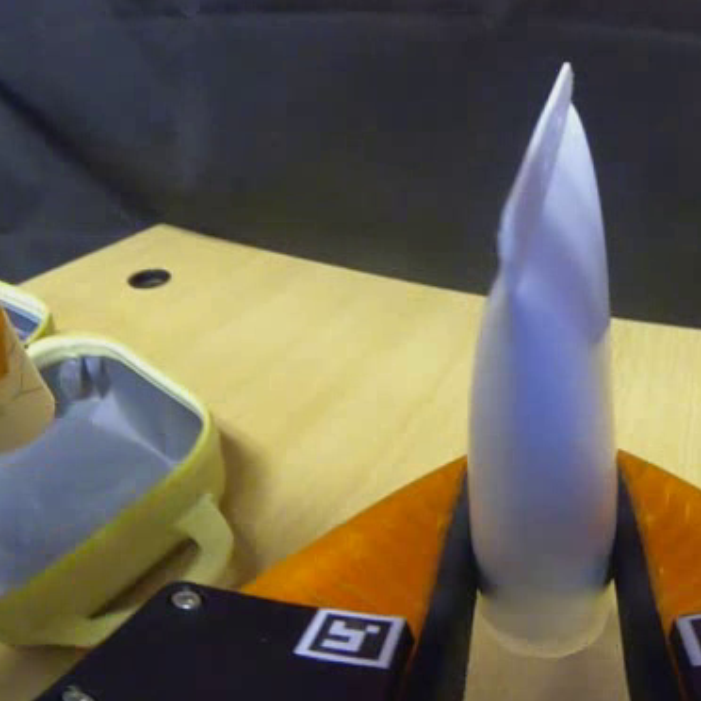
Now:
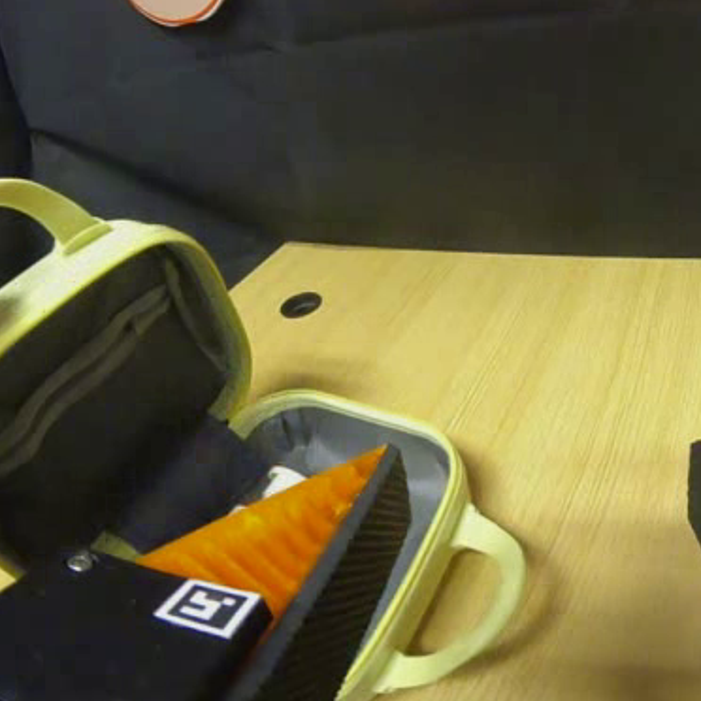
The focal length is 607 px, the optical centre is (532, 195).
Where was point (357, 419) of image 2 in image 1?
[143, 378]
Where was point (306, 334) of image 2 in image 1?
[141, 305]
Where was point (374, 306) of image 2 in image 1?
[216, 292]
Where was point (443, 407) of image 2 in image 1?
[239, 397]
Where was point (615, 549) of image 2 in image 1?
hidden
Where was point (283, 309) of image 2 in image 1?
[131, 280]
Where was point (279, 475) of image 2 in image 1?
[60, 419]
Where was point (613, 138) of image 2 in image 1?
[472, 153]
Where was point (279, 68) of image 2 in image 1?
[182, 38]
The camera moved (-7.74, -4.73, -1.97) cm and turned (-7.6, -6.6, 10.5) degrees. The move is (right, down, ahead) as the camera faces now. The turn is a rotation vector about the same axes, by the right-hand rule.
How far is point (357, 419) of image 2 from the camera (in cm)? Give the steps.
Match in image 1: (143, 378)
Lens distortion: too large to triangulate
Estimated depth: about 40.4 cm
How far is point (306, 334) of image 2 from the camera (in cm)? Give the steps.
Match in image 1: (141, 305)
Lens distortion: too large to triangulate
Estimated depth: about 61.4 cm
